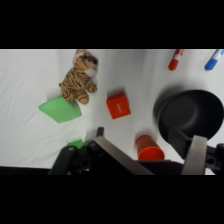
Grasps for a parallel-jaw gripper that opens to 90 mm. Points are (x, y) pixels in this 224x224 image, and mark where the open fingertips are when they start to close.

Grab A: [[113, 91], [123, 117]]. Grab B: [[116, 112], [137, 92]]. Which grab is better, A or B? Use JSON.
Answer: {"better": "A", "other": "finger_hits_object"}

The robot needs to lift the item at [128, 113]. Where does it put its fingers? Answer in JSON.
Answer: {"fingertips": [[106, 108], [131, 100]]}

